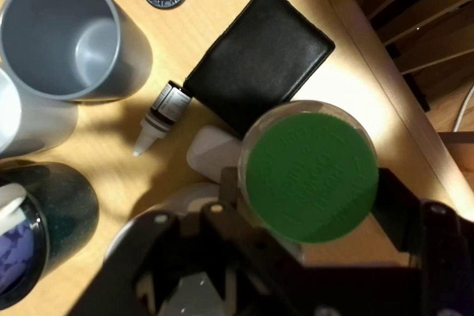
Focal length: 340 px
In real life, the one that is shorter in length out of the round green lid and the black wallet is the round green lid.
The vertical direction in the picture that takes the black wallet to the round green lid is down.
the round green lid is the destination; in depth from the camera, the black wallet goes closer
the way the round green lid has to move sideways to be horizontally centred in the shot: left.
